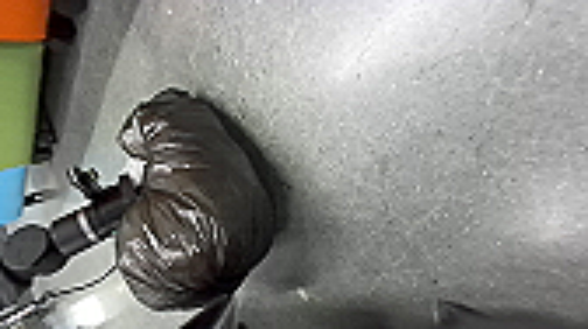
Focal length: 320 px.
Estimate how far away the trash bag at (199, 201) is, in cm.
36.0
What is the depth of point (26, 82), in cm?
74.8
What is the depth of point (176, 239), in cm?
34.0
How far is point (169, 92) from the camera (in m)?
0.461
